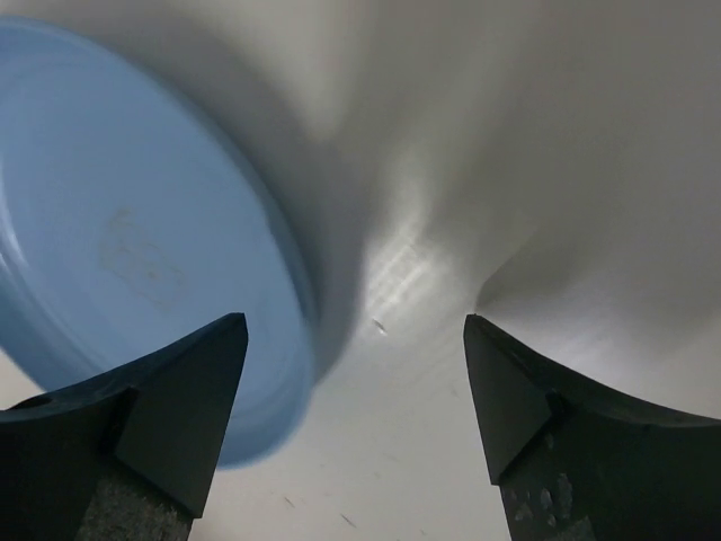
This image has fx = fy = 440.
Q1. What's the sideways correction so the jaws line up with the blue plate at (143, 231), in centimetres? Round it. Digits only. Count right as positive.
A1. -9

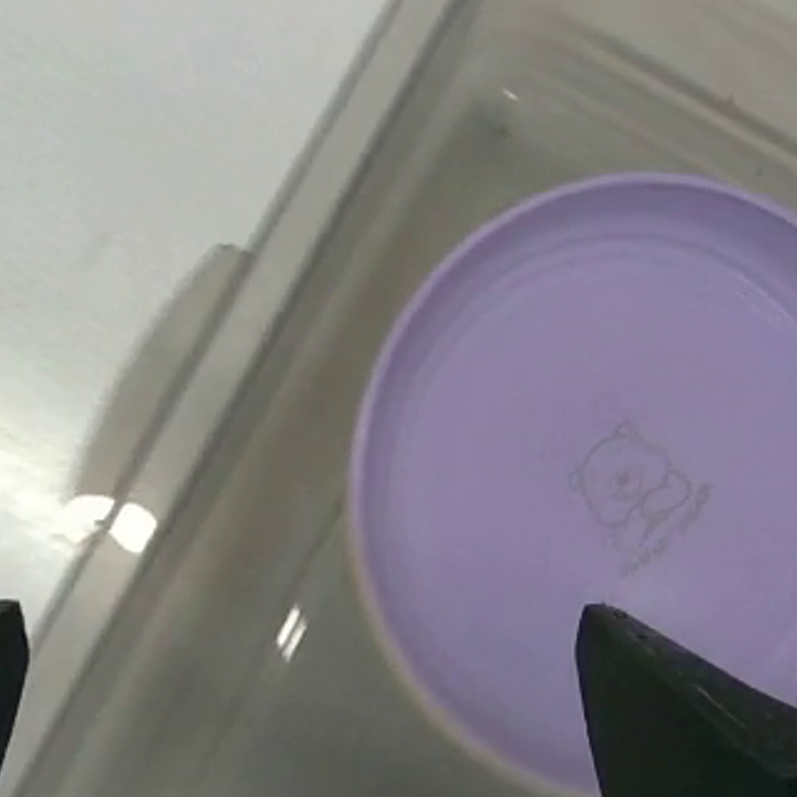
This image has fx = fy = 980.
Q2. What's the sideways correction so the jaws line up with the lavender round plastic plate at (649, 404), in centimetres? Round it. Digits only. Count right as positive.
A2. +11

